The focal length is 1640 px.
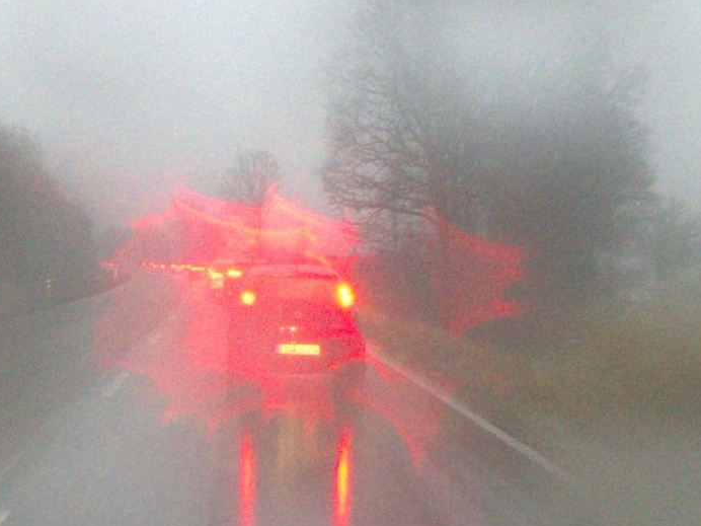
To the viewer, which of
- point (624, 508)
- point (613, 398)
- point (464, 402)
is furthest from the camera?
point (464, 402)

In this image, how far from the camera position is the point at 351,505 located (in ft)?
60.5

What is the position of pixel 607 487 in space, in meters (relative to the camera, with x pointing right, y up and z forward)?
(1.81, -1.51, 11.61)

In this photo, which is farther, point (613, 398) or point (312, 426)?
point (312, 426)

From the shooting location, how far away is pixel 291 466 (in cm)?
1841

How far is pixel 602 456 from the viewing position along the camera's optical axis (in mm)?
12798

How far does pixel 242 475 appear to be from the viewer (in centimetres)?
1838

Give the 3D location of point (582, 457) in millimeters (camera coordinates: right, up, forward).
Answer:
(1882, -1504, 13363)

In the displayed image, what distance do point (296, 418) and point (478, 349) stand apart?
925 cm

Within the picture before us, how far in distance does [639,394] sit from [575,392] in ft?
4.09

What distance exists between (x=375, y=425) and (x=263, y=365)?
1.43m

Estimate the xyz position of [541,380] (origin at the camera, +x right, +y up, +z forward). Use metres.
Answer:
(2.25, -1.32, 19.37)

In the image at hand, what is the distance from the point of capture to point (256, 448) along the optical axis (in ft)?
60.4

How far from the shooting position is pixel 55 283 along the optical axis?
5751cm

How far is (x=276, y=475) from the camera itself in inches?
725

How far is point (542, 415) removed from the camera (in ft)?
54.4

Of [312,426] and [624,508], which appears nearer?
[624,508]

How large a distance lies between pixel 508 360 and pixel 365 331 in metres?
5.03

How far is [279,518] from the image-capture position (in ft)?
60.1

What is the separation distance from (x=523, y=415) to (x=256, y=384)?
142 inches

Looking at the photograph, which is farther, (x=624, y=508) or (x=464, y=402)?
(x=464, y=402)

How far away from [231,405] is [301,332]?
3.62 feet

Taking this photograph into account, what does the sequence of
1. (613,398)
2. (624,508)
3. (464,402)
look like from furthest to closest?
(464,402)
(613,398)
(624,508)
